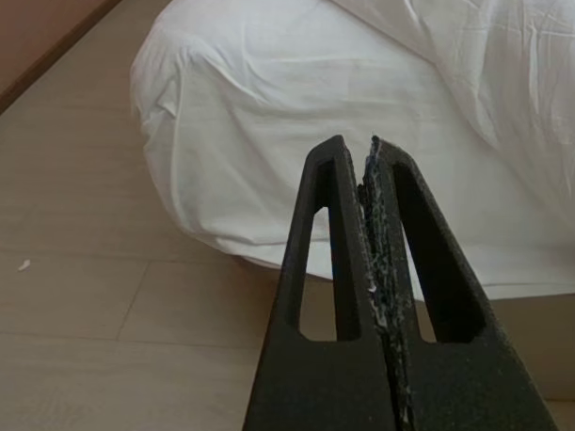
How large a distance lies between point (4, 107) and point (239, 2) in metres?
1.24

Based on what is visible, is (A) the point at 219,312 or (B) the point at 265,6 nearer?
(B) the point at 265,6

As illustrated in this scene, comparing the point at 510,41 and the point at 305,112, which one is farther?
the point at 305,112

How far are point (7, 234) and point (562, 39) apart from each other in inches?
43.64

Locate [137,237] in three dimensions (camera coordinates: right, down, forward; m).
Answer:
(-0.296, 0.043, 1.243)

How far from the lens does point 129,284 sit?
112.8 centimetres

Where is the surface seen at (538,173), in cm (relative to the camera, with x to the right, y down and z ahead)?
(23.3, -3.9, 55.2)

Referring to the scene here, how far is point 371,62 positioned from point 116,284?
0.71m

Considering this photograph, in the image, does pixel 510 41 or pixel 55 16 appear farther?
pixel 55 16

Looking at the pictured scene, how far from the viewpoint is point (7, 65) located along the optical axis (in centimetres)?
169.4

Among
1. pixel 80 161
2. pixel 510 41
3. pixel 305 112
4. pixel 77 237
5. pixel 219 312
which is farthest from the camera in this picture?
pixel 80 161

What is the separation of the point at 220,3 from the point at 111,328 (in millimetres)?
601

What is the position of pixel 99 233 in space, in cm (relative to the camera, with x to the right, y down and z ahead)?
(-37.4, 3.5, 124.8)

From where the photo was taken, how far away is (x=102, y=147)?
1.53 metres

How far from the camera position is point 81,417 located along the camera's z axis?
907 mm

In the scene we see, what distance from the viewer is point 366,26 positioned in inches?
24.18

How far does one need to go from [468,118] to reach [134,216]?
0.87 m

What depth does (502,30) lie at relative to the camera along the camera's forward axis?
526 mm

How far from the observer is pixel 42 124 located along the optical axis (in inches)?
63.95

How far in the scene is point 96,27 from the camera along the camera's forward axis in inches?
86.93

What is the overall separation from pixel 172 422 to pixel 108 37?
161.4 centimetres

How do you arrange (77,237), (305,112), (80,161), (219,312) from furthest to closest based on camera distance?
(80,161), (77,237), (219,312), (305,112)

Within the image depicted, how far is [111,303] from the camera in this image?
109.2cm
